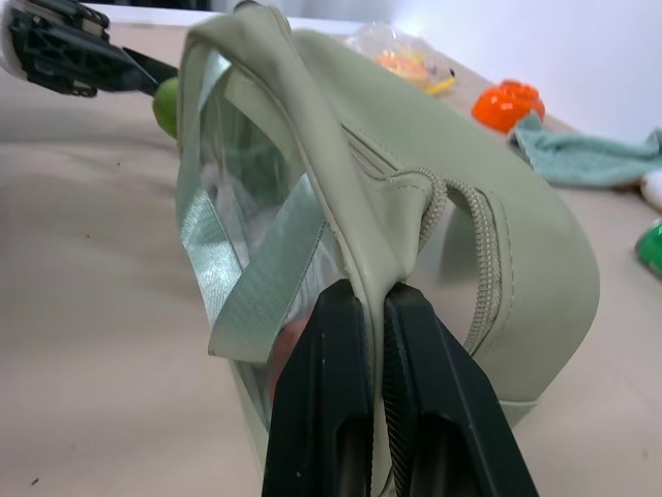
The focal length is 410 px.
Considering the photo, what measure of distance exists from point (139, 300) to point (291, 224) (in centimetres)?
19.1

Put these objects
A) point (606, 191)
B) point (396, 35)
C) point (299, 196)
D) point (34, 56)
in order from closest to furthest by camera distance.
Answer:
point (299, 196) < point (34, 56) < point (606, 191) < point (396, 35)

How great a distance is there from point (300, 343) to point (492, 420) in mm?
33

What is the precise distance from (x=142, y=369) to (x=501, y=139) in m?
0.539

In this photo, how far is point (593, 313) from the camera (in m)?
0.115

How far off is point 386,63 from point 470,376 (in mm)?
630

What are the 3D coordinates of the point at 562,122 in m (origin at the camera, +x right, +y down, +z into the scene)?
(0.383, -0.203, 0.657)

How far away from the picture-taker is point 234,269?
0.188m

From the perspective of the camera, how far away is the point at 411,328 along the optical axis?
0.237 feet

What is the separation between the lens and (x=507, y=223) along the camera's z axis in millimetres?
101

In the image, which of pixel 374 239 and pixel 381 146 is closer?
pixel 374 239

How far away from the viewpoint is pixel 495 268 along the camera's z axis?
9.5 centimetres

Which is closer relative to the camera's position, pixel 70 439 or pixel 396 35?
pixel 70 439

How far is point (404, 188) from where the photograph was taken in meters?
0.103

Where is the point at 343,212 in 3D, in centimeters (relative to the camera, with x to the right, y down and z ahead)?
(0.4, -0.8, 9.3)

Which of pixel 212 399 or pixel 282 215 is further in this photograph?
pixel 212 399

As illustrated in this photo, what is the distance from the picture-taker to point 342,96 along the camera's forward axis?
14.5 cm

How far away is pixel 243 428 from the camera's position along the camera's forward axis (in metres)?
0.210

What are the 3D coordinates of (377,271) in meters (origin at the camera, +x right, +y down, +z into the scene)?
(0.010, 0.005, 0.084)

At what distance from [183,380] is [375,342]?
17.9cm

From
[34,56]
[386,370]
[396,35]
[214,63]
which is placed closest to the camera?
[386,370]

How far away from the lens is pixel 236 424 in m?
0.212

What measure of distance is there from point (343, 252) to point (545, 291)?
5.3 cm
